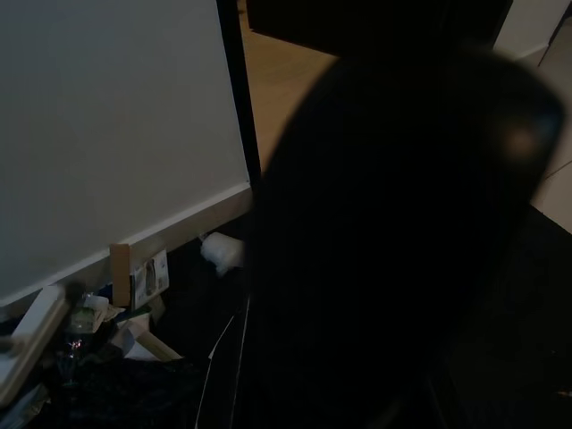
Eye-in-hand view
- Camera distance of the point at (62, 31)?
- 44.1 cm
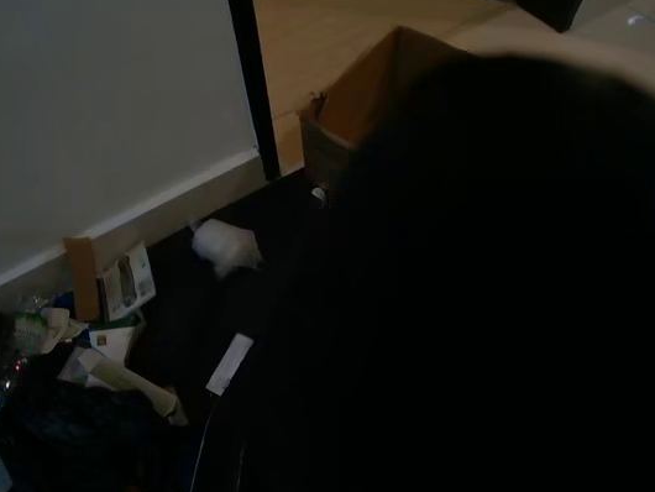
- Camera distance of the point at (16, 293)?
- 73.9 cm
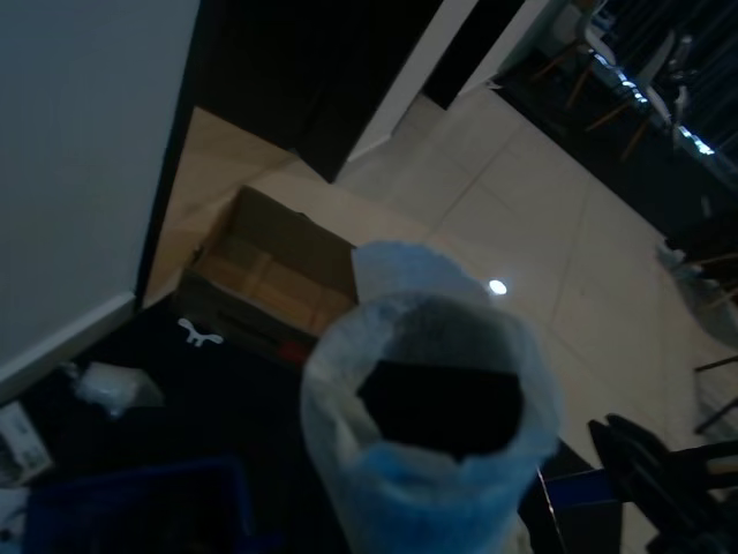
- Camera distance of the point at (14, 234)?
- 47.7 cm
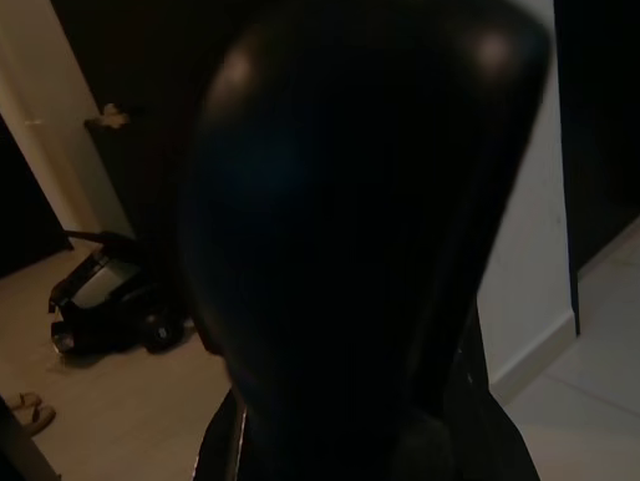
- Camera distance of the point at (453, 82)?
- 5.6 cm
